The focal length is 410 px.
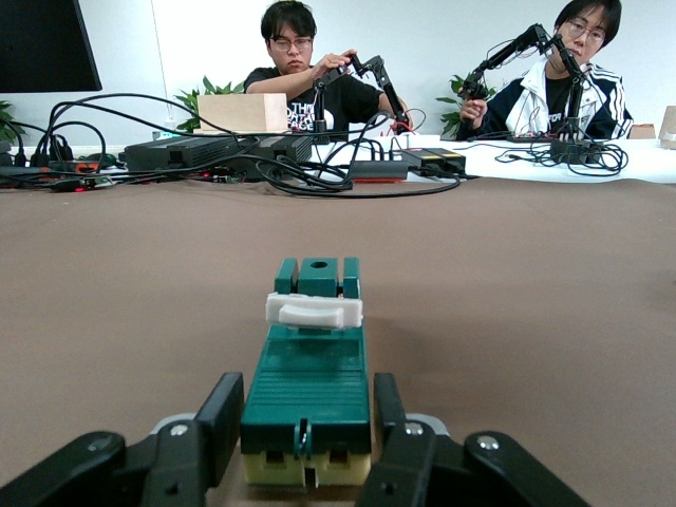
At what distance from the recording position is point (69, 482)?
3.66 inches

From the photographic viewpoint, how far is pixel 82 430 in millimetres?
169

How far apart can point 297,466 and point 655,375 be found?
0.176m

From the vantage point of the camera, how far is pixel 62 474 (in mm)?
95

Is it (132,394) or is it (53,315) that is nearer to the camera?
(132,394)

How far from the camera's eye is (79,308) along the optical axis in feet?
0.883

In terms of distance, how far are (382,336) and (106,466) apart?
156 mm

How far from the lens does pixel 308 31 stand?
1512mm

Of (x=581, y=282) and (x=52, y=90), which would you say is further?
(x=52, y=90)

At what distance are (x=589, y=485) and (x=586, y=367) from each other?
7.5cm

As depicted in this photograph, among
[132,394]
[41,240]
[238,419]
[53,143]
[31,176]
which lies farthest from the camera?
[53,143]

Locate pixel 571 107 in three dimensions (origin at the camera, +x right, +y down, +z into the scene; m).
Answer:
(0.690, -0.451, 1.212)

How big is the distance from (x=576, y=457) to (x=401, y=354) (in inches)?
3.48

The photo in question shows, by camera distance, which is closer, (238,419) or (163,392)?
(238,419)

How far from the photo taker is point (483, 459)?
0.334ft

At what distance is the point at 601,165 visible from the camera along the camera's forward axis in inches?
30.22

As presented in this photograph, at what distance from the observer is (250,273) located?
1.045ft

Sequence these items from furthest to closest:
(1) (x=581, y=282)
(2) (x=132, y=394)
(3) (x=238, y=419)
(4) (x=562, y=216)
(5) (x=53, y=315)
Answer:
(4) (x=562, y=216) → (1) (x=581, y=282) → (5) (x=53, y=315) → (2) (x=132, y=394) → (3) (x=238, y=419)

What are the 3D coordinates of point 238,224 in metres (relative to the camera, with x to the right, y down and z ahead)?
(-0.111, -0.036, 0.441)

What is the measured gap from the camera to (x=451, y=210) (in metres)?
0.476

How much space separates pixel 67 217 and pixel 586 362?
535 millimetres

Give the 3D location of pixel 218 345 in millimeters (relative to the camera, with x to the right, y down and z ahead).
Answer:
(-68, 49, 226)

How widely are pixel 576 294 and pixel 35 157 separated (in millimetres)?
822
